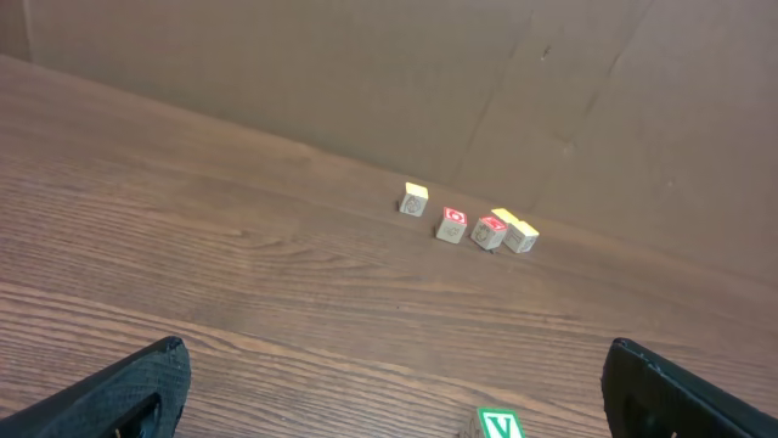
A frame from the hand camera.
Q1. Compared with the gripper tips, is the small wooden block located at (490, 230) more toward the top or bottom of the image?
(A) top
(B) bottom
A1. A

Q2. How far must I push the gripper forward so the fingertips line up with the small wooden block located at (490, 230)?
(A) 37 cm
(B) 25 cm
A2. A

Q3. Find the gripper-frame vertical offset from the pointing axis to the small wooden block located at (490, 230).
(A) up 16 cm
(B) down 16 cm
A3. B

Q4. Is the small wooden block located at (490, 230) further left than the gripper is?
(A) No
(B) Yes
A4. A

